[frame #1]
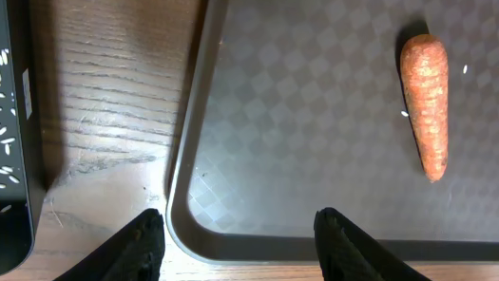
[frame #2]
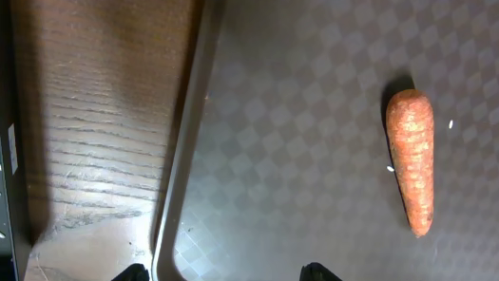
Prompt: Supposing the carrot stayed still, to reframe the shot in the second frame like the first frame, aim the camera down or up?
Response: Down.

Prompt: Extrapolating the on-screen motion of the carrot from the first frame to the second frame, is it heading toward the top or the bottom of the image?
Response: The bottom.

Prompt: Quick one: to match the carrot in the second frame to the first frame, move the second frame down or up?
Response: Up.

